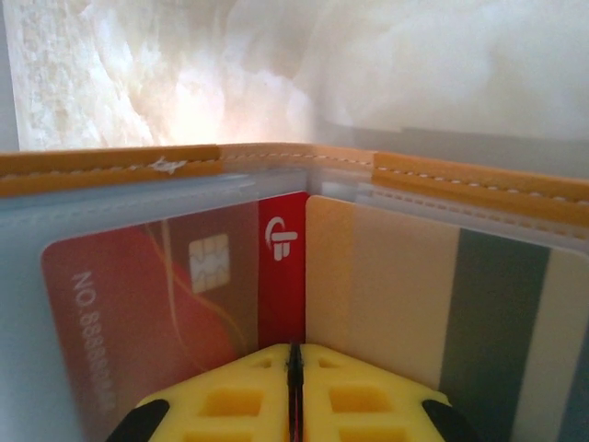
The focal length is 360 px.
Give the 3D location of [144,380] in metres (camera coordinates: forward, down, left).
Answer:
(0.067, 0.029, 0.028)

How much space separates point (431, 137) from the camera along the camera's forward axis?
70 millimetres

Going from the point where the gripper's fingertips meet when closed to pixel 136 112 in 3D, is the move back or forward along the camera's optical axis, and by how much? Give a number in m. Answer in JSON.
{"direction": "forward", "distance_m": 0.068}

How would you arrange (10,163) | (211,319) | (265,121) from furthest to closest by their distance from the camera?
(265,121) → (211,319) → (10,163)

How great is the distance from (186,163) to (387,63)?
0.045m

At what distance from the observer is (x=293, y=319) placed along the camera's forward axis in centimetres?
9.0

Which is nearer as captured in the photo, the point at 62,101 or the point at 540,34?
the point at 540,34

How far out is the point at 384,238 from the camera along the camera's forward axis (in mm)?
72

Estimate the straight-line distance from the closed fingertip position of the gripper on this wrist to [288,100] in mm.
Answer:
68

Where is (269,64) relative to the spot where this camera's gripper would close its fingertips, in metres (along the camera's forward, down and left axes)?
(0.005, -0.079, 0.008)

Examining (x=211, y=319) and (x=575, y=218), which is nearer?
(x=575, y=218)

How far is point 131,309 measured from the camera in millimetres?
63

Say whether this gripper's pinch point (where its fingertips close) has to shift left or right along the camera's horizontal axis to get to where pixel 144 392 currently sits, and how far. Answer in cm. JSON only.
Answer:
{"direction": "left", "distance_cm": 2.9}

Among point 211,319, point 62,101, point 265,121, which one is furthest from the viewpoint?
point 62,101

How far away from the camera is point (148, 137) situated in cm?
15.8

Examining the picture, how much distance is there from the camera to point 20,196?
5.1cm

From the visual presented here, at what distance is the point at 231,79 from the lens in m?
0.110

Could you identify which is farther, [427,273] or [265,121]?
[265,121]

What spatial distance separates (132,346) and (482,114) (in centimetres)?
7.4

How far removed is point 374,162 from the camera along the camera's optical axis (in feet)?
0.245

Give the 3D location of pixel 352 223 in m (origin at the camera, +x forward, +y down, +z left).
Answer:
(0.076, 0.000, -0.012)

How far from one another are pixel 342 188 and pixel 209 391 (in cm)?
4.9

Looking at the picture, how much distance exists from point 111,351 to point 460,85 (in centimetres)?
7.7

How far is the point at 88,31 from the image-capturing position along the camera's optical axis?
0.186 meters

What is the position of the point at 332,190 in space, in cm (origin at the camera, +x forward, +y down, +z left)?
(8.1, -0.8, -0.9)

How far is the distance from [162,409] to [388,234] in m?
0.051
